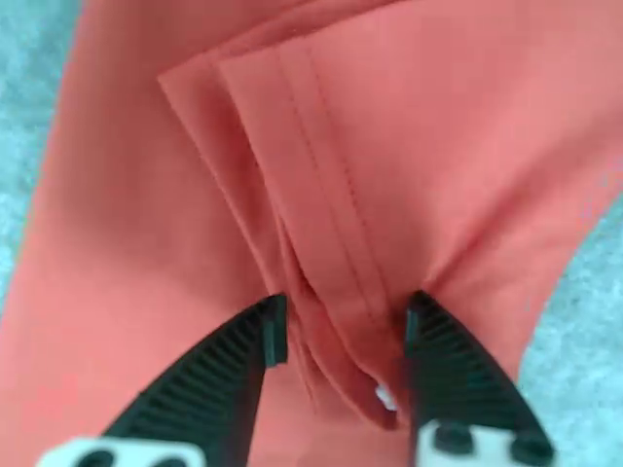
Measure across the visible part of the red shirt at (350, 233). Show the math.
True span ≈ 14.2 cm
Opposite edges: (26, 233), (585, 233)
Span in the image = 585 - 26 = 559 px
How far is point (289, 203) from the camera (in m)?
0.107
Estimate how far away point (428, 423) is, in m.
0.079
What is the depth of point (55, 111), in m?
0.109
